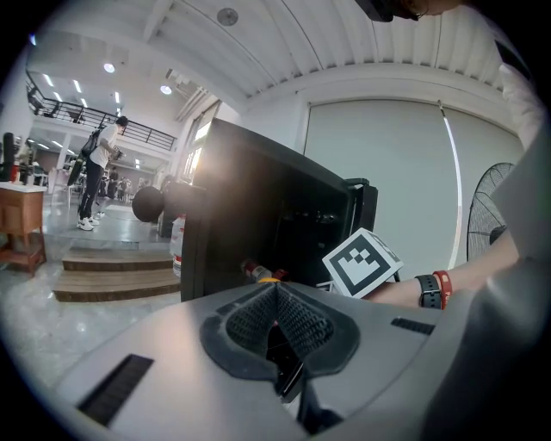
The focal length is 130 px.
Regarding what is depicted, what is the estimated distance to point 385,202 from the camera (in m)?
1.083

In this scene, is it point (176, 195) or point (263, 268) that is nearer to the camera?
point (263, 268)

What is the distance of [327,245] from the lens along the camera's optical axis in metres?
0.363

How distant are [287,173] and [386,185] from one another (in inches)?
55.12

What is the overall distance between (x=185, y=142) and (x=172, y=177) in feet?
6.756

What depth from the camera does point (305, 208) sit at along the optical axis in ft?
1.359

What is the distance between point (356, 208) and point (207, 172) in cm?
35.8

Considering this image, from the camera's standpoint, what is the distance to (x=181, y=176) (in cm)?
436.7

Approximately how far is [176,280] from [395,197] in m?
2.367

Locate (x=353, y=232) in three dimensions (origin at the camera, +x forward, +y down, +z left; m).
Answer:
(0.321, 0.040, -0.210)

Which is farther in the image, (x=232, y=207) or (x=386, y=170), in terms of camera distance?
(x=386, y=170)

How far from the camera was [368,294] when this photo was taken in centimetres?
10.4

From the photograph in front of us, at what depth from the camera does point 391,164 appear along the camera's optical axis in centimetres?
104.5

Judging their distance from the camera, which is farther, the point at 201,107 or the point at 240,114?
the point at 201,107

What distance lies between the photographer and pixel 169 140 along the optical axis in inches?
193.67

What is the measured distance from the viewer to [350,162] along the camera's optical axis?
4.213 feet

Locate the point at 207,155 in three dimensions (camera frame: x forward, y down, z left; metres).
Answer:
(0.162, -0.089, 0.096)
